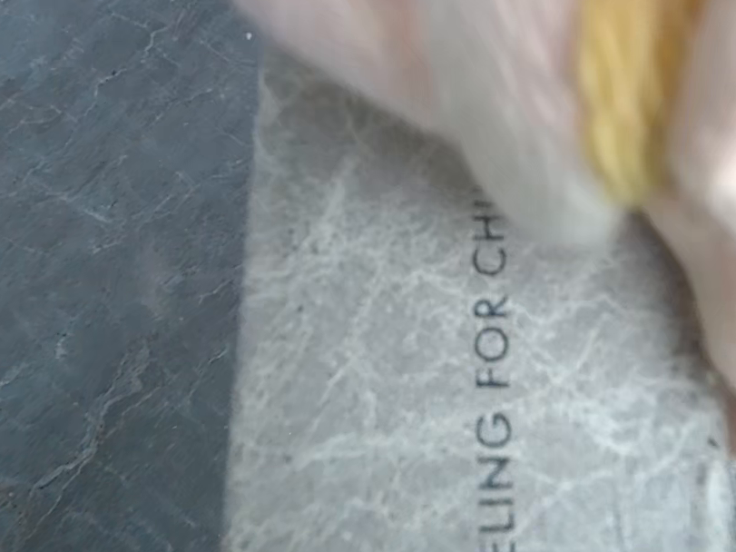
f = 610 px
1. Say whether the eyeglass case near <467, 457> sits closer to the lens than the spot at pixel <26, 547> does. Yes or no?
Yes.
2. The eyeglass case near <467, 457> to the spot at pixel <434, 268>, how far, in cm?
The distance is about 2.3 cm.
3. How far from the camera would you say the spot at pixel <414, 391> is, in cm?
The spot at pixel <414, 391> sits about 7.7 cm away.
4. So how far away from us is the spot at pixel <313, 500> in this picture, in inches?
Close to 3.0 in.
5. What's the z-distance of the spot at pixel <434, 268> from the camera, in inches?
Somewhere near 3.1 in.
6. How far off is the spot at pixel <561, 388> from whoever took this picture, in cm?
Depth: 7.4 cm.
